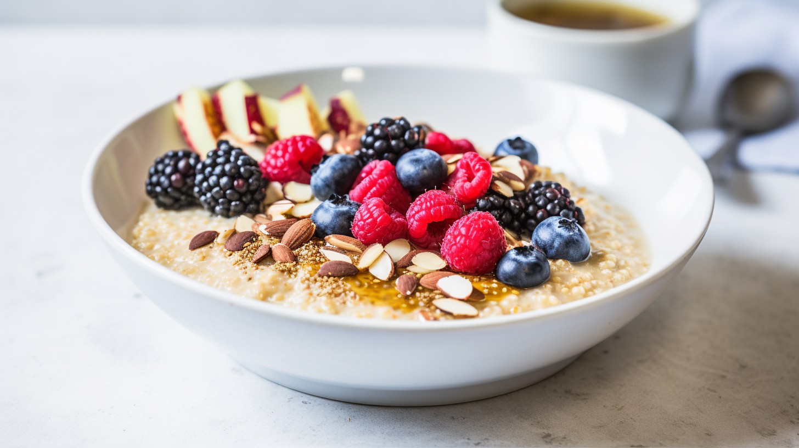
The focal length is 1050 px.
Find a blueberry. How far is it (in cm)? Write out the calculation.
Pixel: (562, 239)
Edge pixels: (535, 227), (590, 252)
Apparent size = √((590 - 535)² + (252 - 227)²) = 60 px
True size ≈ 1.9 cm
Depth = focal length × true size / apparent size = 1050 × 1.9 / 60 = 33.2 cm
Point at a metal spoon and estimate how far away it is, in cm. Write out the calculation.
Pixel: (749, 113)
Edge pixels: (710, 173), (776, 73)
Apparent size = √((776 - 710)² + (173 - 73)²) = 120 px
True size ≈ 5.4 cm
Depth = focal length × true size / apparent size = 1050 × 5.4 / 120 = 47.2 cm
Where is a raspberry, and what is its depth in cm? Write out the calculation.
Pixel: (474, 244)
Edge pixels: (449, 264), (499, 223)
Apparent size = √((499 - 449)² + (264 - 223)²) = 65 px
True size ≈ 1.9 cm
Depth = focal length × true size / apparent size = 1050 × 1.9 / 65 = 30.7 cm
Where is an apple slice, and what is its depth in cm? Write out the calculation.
Pixel: (197, 120)
Edge pixels: (187, 89), (204, 157)
Apparent size = √((204 - 187)² + (157 - 89)²) = 70 px
True size ≈ 2.7 cm
Depth = focal length × true size / apparent size = 1050 × 2.7 / 70 = 40.5 cm
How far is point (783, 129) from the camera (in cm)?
46.2
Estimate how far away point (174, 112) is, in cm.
40.1
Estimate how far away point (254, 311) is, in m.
0.271
